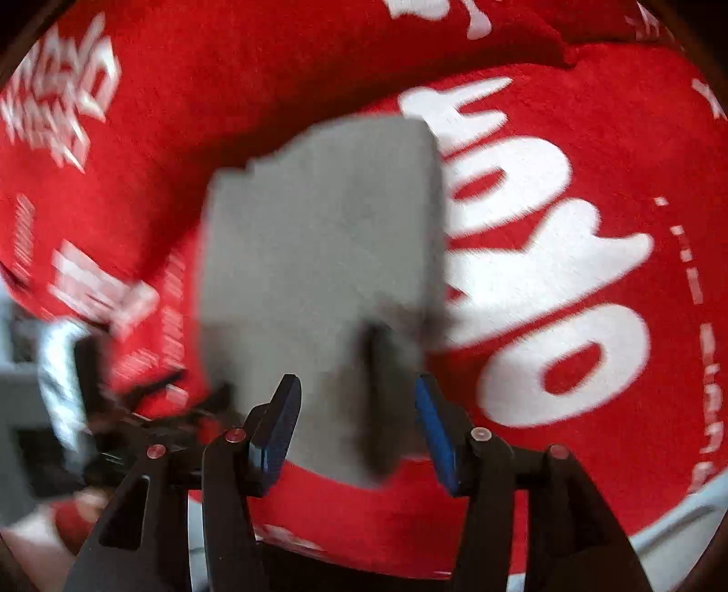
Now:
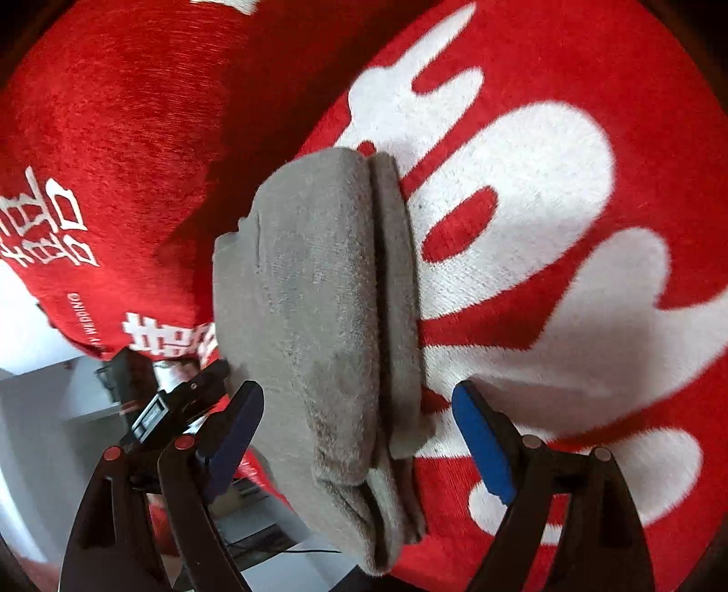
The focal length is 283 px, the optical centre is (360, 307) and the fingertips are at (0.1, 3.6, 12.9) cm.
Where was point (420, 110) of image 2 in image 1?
[461, 123]
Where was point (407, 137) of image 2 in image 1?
[450, 135]
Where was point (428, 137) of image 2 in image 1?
[465, 138]
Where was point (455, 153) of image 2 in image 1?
[481, 149]
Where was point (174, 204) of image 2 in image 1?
[217, 117]
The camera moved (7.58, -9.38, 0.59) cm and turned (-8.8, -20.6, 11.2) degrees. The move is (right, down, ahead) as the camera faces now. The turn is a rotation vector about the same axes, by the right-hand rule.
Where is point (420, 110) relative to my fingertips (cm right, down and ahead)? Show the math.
In image 1: (461, 123)
Lens distortion: too large to triangulate
Depth by eye ≈ 12.1 cm
Right of the camera ≈ 3.2 cm
Down from the camera ≈ -10.4 cm
Offset = (right, down, depth) - fingertips = (3.2, -10.4, 12.1) - (0.1, 3.6, 12.9) = (3.1, -14.0, -0.8) cm
Between the fingers? no
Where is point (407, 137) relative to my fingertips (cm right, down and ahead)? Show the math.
In image 1: (450, 135)
Lens distortion: too large to triangulate
Depth by eye ≈ 13.0 cm
Right of the camera ≈ 2.5 cm
Down from the camera ≈ -9.1 cm
Offset = (right, down, depth) - fingertips = (2.5, -9.1, 13.0) - (0.1, 3.6, 12.9) = (2.4, -12.7, 0.1) cm
Between the fingers? no
